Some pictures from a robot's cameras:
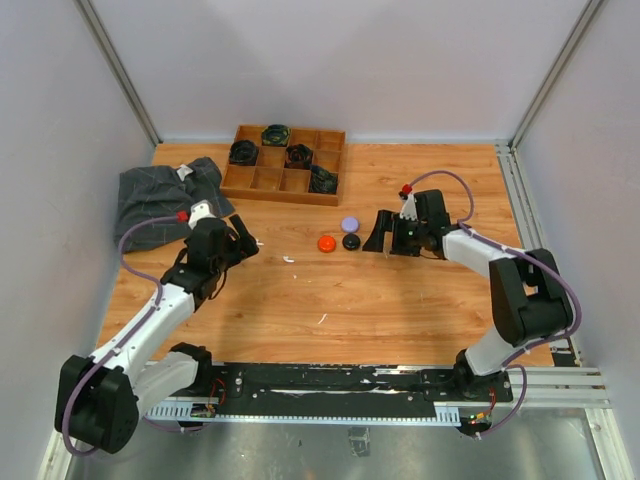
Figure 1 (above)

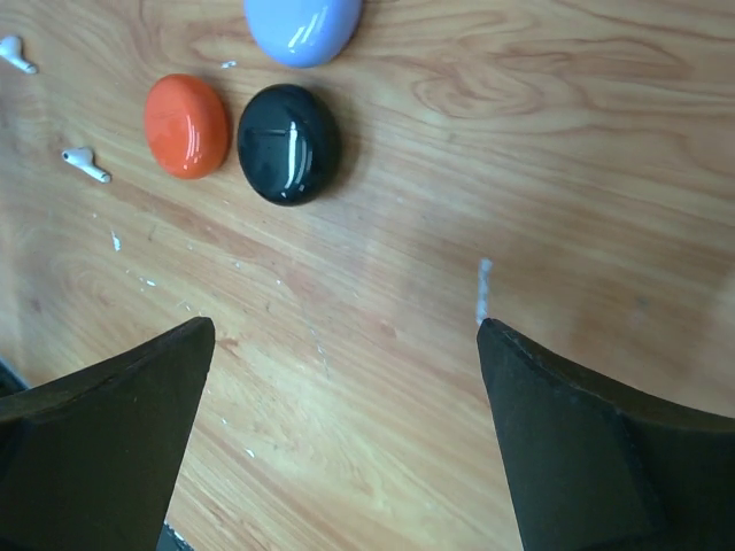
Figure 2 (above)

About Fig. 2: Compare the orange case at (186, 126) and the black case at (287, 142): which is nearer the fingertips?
the black case

